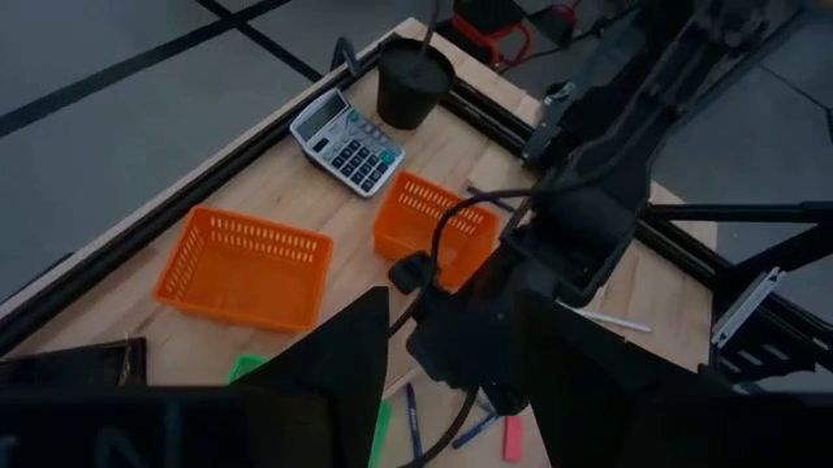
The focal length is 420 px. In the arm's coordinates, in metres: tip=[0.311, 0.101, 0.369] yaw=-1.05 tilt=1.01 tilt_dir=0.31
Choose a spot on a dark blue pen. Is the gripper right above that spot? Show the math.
Dark blue pen: pixel (409, 388)
Spot straight below the gripper: below the picture
Offset right in the picture ≈ 0.102 m
Offset up in the picture ≈ 0.095 m
Picture right, in the arm's axes = (cos(yaw), sin(yaw)) = (cos(-1.05), sin(-1.05)) = (0.498, -0.867)
Picture up, in the arm's axes = (-sin(yaw), cos(yaw)) = (0.867, 0.498)
Move = offset right × picture right + offset up × picture up = 0.102 × (0.498, -0.867) + 0.095 × (0.867, 0.498) = (0.133, -0.041) m
Target = tip + move = (0.311, 0.101) + (0.133, -0.041) = (0.444, 0.060) m
Length of the move = √(0.133² + (-0.041)²) = 0.139 m
Lined up (within 0.02 m)? 0.139 ≥ 0.02, so no
